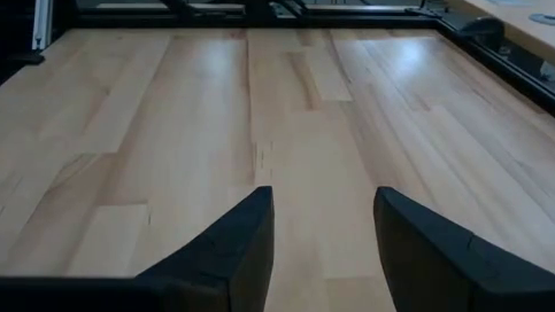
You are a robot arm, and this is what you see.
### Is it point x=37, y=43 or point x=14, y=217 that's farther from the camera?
That would be point x=37, y=43.

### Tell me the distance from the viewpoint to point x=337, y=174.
That's 37.3 centimeters.

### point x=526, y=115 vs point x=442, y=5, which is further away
Probably point x=442, y=5.

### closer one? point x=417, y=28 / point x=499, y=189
Closer: point x=499, y=189

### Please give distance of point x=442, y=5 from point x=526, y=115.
59.8 centimeters or so.

